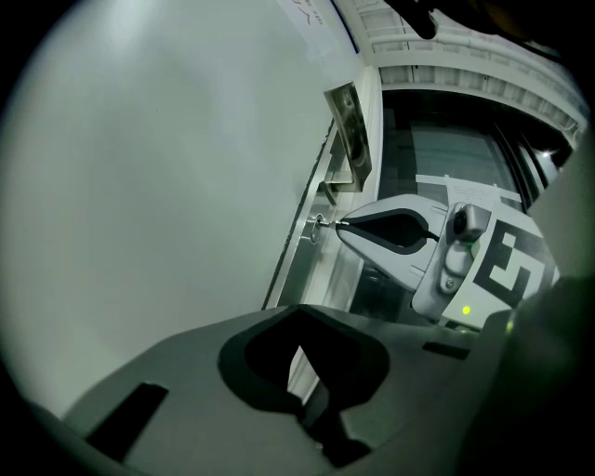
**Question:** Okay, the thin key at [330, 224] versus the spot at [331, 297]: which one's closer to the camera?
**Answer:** the thin key at [330, 224]

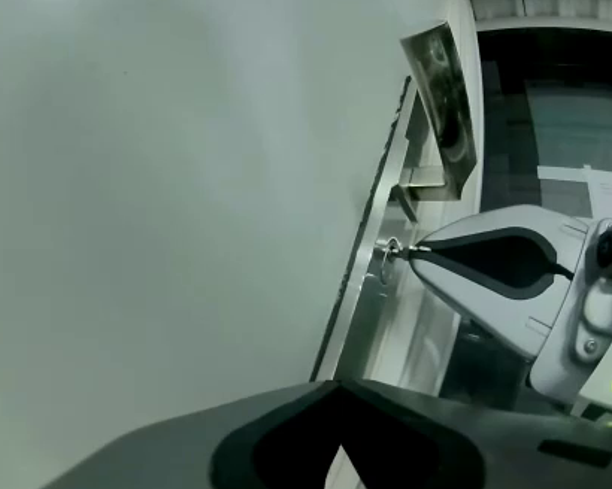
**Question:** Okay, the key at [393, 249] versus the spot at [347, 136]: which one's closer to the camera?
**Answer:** the spot at [347, 136]

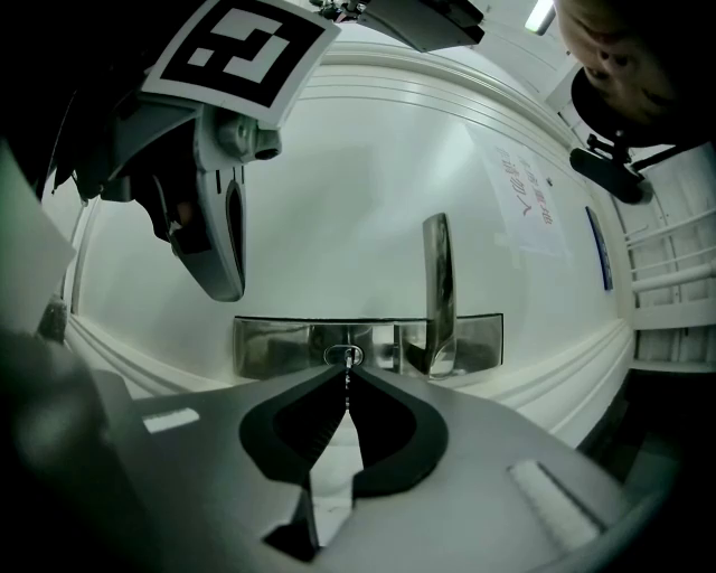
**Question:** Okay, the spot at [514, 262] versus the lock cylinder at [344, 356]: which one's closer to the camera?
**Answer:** the lock cylinder at [344, 356]

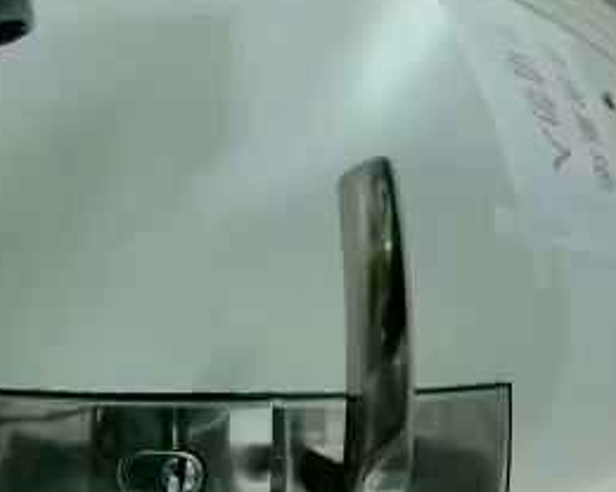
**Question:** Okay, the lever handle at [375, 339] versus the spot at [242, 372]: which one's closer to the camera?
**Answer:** the lever handle at [375, 339]

